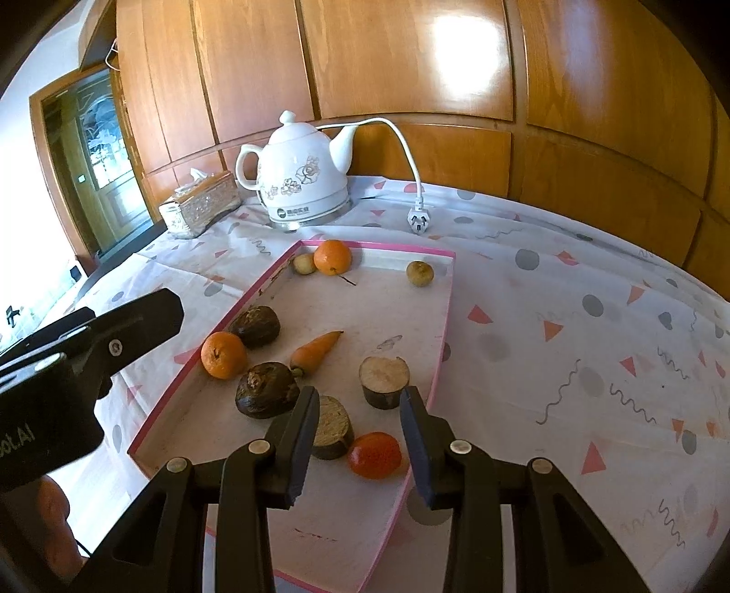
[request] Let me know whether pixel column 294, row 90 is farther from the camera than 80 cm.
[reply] no
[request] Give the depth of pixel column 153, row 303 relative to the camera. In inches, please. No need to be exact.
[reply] roughly 3 in
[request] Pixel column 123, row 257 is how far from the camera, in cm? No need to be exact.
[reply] roughly 55 cm
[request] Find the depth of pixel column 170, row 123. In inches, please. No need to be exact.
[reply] roughly 25 in
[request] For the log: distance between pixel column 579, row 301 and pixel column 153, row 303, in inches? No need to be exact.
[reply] roughly 14 in
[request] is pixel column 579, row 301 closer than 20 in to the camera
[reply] yes
